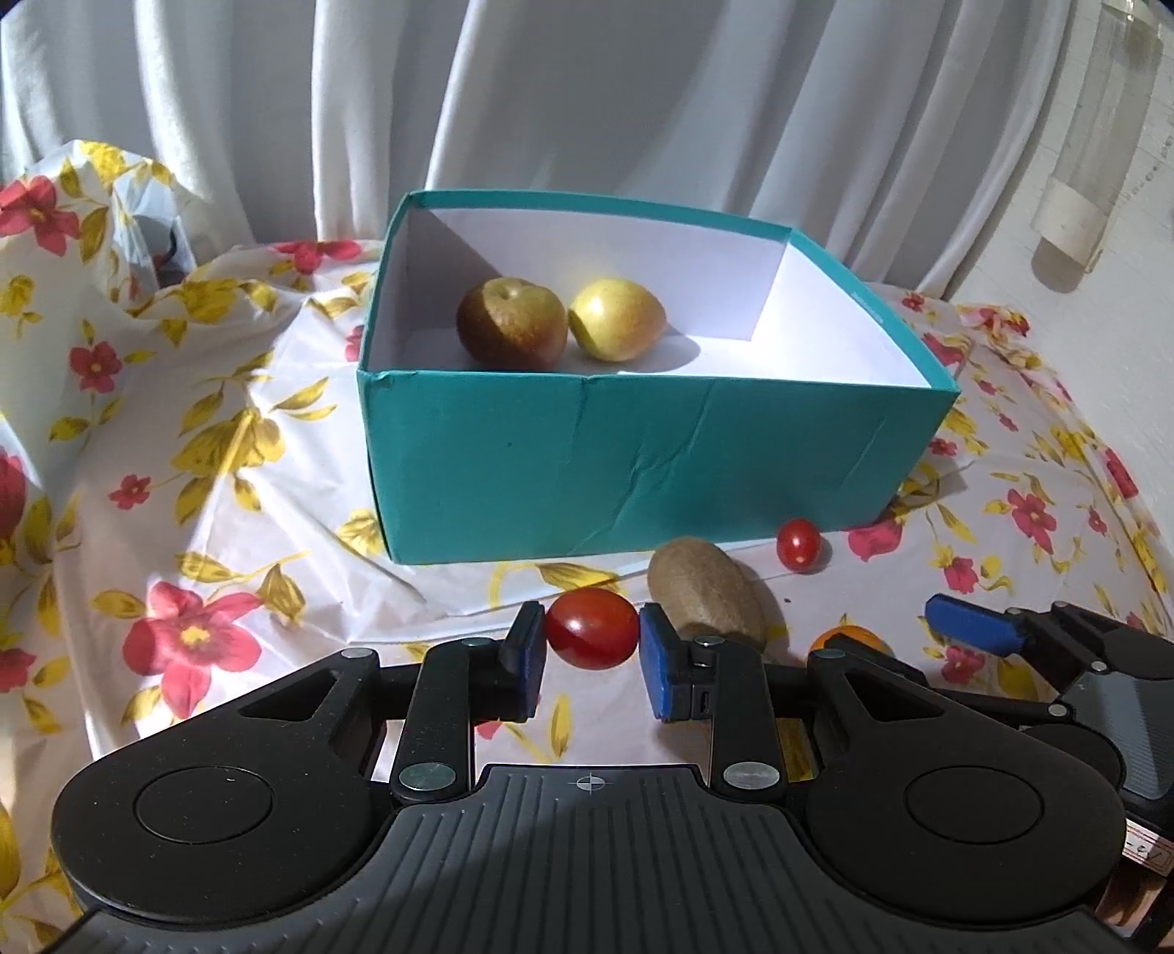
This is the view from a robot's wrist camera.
Q1. Moving straight from the camera at a steady speed, which of the yellow apple at x=617, y=318 or the red tomato at x=592, y=630 would be reached sooner?
[a] the yellow apple
[b] the red tomato
A1. [b] the red tomato

Q2. If crop_x is updated from the brown kiwi's center x to the brown-red apple at x=511, y=323's center x, does the crop move toward the left or right?
[a] right
[b] left
A2. [b] left

Q3. Moving the yellow apple at x=617, y=318 and the red tomato at x=592, y=630 only sideways so that one eclipses the other as seen from the camera, which does the eclipsing, the yellow apple at x=617, y=318 or the red tomato at x=592, y=630?
[a] the red tomato
[b] the yellow apple
A3. [a] the red tomato

Q4. If a tape measure were stretched from the brown-red apple at x=511, y=323 to the small cherry tomato at x=797, y=544, which way would it unroll in the image, left or right?
[a] left
[b] right
A4. [b] right

Q5. To centre the flowered plastic cloth at x=220, y=470 in a zoomed-in view, which direction should the view window pan, left or right?
[a] right
[b] left
A5. [b] left

